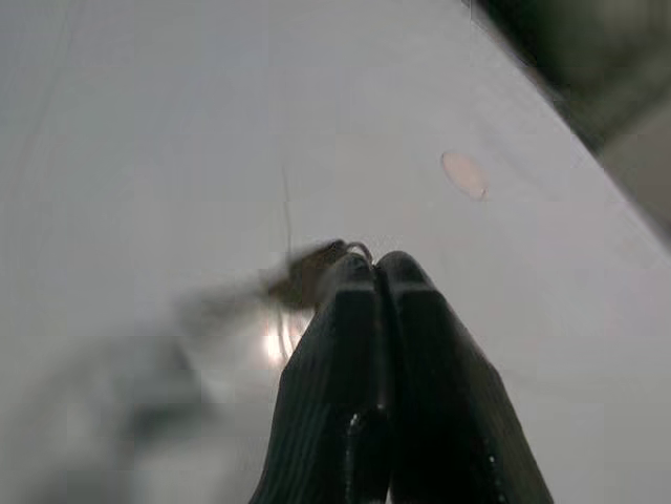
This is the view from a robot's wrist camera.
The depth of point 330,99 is 28.1 centimetres.
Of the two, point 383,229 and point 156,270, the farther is point 383,229.
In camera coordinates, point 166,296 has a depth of 15.5 centimetres.
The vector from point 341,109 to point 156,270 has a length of 17.2 centimetres.
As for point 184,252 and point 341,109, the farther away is point 341,109.
